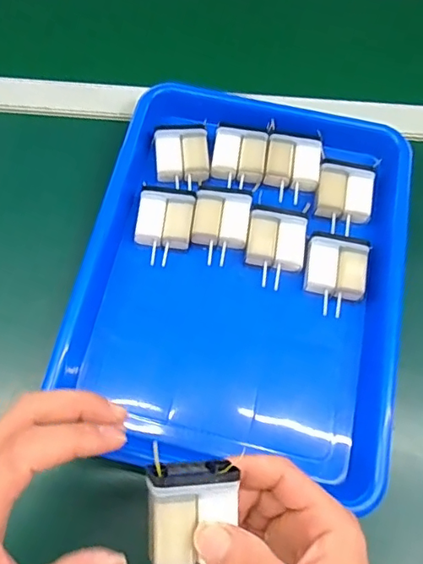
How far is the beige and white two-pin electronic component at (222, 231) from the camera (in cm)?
43.3
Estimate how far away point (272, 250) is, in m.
0.42
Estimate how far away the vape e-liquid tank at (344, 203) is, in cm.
44.4
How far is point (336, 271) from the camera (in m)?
0.41
